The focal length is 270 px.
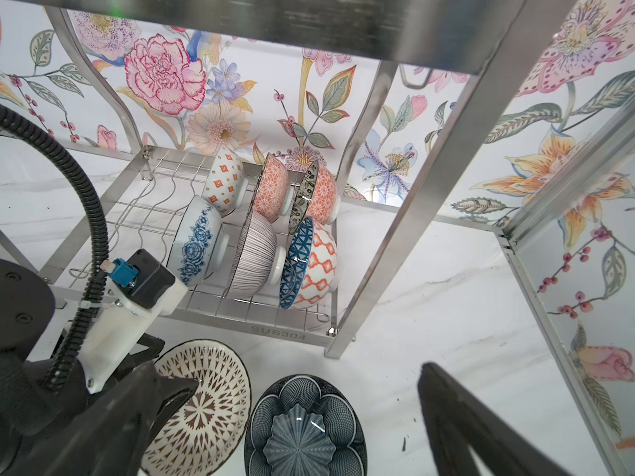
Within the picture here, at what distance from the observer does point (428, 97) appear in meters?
0.472

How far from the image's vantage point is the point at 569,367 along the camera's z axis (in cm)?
47.7

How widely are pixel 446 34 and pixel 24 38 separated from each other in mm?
710

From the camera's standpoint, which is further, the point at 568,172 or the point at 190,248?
the point at 568,172

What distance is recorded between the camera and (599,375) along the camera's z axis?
46.2 centimetres

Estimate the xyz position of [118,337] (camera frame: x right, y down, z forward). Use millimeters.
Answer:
(-146, 68, 181)

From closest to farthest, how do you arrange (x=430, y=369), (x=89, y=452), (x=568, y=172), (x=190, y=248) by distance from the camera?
(x=89, y=452) < (x=430, y=369) < (x=190, y=248) < (x=568, y=172)

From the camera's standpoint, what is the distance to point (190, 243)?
28.4cm

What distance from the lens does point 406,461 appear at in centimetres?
31.9

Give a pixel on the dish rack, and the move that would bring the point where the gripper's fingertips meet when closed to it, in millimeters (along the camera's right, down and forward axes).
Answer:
(409, 206), offset (72, -66, 88)

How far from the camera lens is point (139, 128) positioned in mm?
524

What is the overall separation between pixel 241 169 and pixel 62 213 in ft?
1.086

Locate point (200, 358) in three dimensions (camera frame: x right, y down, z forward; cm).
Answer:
(-13.7, 12.9, 29.7)

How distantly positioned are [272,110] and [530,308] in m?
0.554

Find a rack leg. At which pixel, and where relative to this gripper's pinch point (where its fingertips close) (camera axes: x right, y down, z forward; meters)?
(340,346), offset (0.038, 0.078, 0.243)

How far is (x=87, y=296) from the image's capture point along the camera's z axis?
5.71 inches

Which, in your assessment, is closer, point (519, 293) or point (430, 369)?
point (430, 369)

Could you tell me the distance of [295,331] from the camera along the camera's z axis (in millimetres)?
310

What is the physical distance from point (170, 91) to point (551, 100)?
652 mm
